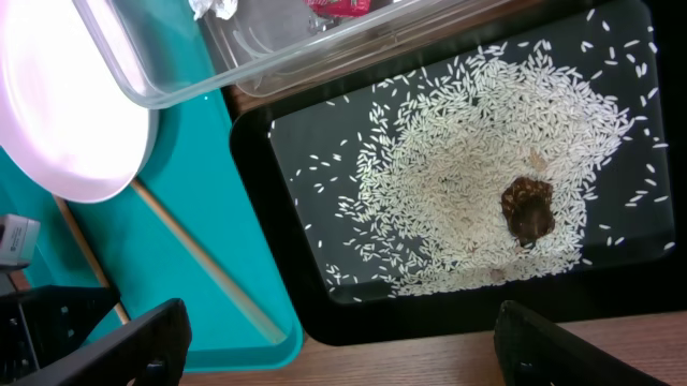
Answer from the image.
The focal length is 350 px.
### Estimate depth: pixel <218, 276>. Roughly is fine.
0.33 m

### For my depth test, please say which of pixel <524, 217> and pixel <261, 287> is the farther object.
pixel <261, 287>

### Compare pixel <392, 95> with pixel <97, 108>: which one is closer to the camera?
pixel <392, 95>

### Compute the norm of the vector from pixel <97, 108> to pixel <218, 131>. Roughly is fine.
0.11 m

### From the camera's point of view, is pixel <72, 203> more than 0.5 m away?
no

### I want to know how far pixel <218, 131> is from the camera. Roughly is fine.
0.28 m

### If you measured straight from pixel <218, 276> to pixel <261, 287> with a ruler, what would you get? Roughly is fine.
0.04 m

